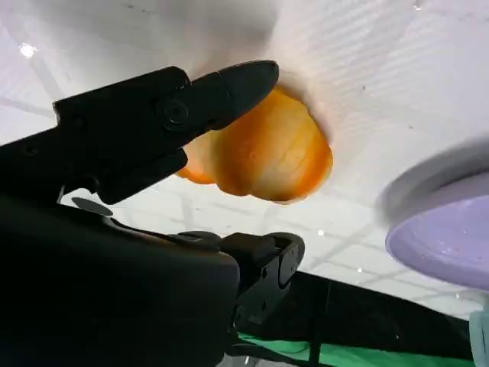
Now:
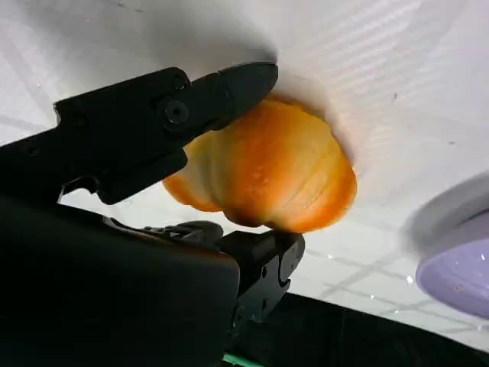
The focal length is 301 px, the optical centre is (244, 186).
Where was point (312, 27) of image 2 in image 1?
[293, 29]
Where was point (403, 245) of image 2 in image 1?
[378, 218]
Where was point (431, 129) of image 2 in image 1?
[394, 115]
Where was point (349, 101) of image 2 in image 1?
[326, 91]
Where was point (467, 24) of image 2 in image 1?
[416, 32]
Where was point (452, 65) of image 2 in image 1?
[407, 63]
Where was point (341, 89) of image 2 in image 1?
[319, 81]
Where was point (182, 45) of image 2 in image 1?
[182, 40]
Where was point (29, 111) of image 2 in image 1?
[37, 95]
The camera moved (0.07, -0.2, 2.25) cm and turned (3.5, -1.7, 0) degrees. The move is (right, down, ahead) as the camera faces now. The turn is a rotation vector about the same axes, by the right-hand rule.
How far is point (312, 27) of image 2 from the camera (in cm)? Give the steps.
In image 1: (293, 29)
Lens distortion: small
Without the rotation = (293, 29) rotated by (-3.5, 1.7, 0) degrees = (301, 51)
Parallax in y = 51 - 27 = 24 px
Pixels from centre = 51 - 186 = -135 px
Depth = (focal length * move down - pixels from centre * move ahead) / parallax = (301 * (-0.2) - (-135) * 2.25) / 24 = (-60.2 - (-303.75)) / 24 = 243.55 / 24 = 10.1 cm
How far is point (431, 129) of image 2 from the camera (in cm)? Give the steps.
In image 1: (394, 115)
Lens distortion: small
Without the rotation = (394, 115) rotated by (-3.5, 1.7, 0) degrees = (403, 133)
Parallax in x = 403 - 431 = -28 px
Pixels from centre = 403 - 244 = 159 px
Depth = (focal length * move right - pixels from centre * move ahead) / parallax = (301 * 0.07 - 159 * 2.25) / (-28) = (21.07 - 357.75) / (-28) = -336.68 / (-28) = 12.0 cm
